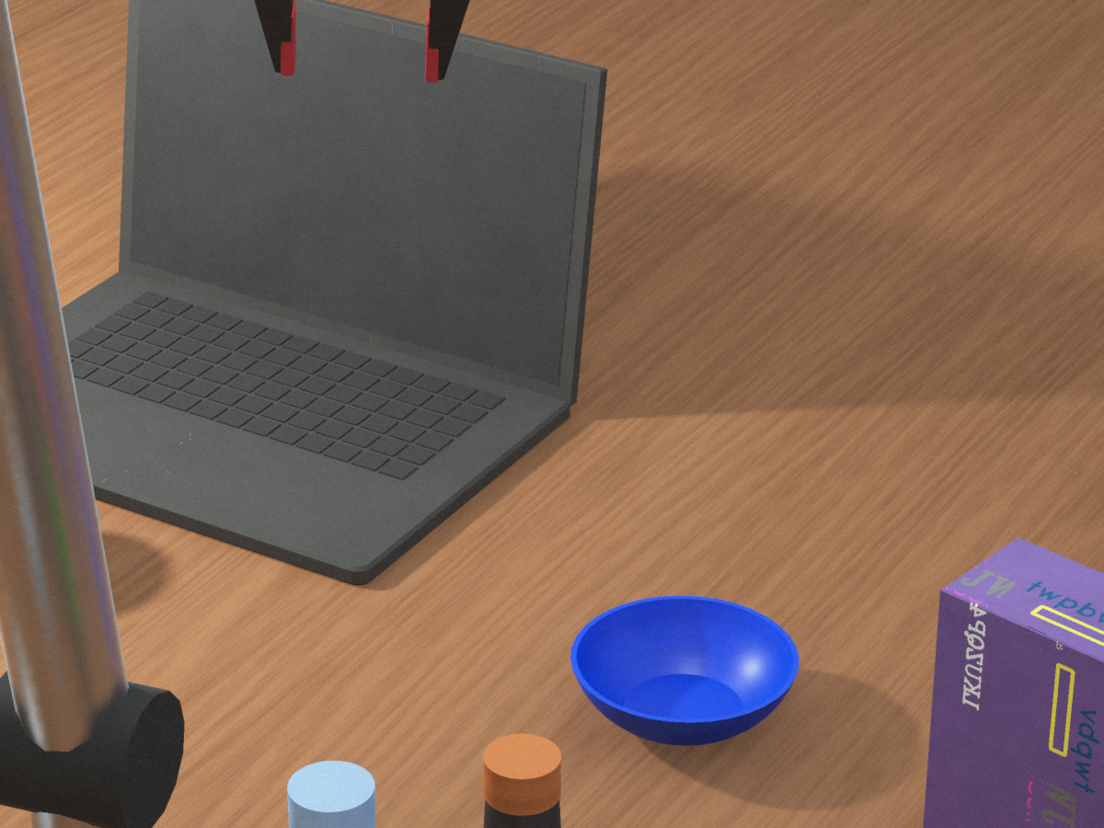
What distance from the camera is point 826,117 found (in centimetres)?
235.0

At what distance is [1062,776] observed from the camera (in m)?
1.408

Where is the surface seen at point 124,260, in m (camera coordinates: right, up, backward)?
(-0.271, 0.097, -2.109)

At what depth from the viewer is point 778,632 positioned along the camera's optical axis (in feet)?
5.608

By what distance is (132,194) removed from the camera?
2.089 metres

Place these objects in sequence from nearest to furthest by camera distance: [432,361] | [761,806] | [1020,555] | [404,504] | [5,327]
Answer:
[5,327]
[1020,555]
[761,806]
[404,504]
[432,361]

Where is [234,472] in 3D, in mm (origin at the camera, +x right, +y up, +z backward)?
(-181, -33, -1892)

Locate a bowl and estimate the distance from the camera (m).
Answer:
(684, 668), 1.731 m

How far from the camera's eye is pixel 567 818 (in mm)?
1627

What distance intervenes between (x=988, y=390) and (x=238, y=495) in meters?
0.463

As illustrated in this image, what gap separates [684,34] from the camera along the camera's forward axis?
247.9 centimetres

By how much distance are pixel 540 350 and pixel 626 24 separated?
1.943 ft

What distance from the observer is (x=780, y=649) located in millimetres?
1706

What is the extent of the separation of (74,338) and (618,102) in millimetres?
510

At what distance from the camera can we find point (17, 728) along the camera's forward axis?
4.717ft

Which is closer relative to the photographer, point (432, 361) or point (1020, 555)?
point (1020, 555)

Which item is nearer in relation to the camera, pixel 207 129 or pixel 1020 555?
pixel 1020 555

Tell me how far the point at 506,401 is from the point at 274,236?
7.53 inches
